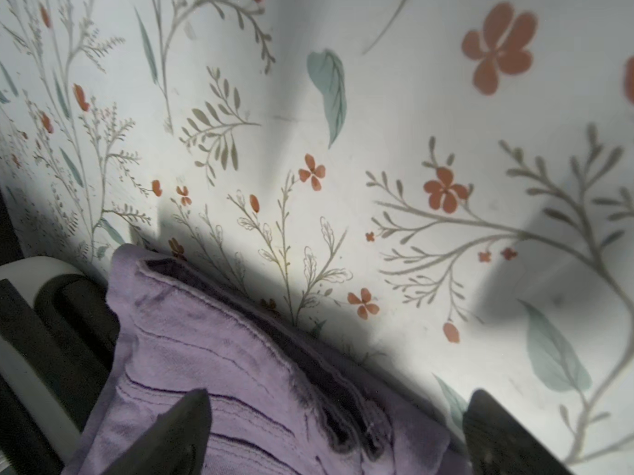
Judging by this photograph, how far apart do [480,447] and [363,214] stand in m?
0.075

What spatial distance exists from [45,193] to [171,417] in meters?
0.342

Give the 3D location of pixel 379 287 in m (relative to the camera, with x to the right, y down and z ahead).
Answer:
(0.025, 0.018, 0.121)

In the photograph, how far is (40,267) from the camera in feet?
1.031

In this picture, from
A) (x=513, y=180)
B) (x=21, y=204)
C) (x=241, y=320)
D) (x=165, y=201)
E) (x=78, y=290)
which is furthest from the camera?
(x=21, y=204)

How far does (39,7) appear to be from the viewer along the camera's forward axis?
7.35 inches

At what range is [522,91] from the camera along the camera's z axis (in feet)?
0.233

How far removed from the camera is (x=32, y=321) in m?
0.265

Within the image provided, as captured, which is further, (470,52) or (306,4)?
(306,4)

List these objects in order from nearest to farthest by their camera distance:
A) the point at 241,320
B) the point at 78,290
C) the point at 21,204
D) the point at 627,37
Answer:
the point at 627,37 < the point at 241,320 < the point at 78,290 < the point at 21,204

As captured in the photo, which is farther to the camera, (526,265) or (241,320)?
(241,320)

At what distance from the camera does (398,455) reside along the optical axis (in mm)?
128

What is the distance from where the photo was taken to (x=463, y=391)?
11.7 centimetres

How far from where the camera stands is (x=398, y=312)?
0.121 m

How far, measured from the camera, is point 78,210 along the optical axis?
0.286m

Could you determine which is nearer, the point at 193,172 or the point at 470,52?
the point at 470,52

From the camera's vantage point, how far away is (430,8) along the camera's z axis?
0.075 metres

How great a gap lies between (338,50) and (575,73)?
0.204ft

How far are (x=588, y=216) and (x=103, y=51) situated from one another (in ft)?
0.718

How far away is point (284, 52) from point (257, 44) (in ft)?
0.039

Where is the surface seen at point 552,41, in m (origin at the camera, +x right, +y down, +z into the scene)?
(0.053, -0.041, 0.064)

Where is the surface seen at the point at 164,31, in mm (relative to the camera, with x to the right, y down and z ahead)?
(-64, -82, 135)

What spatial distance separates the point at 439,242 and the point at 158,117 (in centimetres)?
14.7
